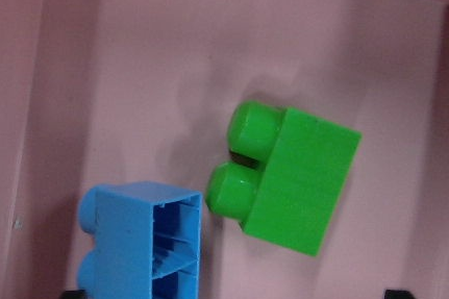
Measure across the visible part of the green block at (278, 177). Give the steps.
Actual size: about 6.3 cm
Edges: (257, 236), (302, 112)
Size in the image = sqrt((302 - 257)^2 + (236 - 112)^2) = 132 px
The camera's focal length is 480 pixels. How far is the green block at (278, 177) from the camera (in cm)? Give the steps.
Distance = focal length * actual size / size in the image = 480 * 6.3 / 132 = 22.9 cm
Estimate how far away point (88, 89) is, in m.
0.252
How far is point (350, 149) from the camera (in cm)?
23.2
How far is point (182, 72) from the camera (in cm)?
25.6
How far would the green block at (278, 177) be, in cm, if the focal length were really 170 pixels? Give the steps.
Distance = focal length * actual size / size in the image = 170 * 6.3 / 132 = 8.1 cm
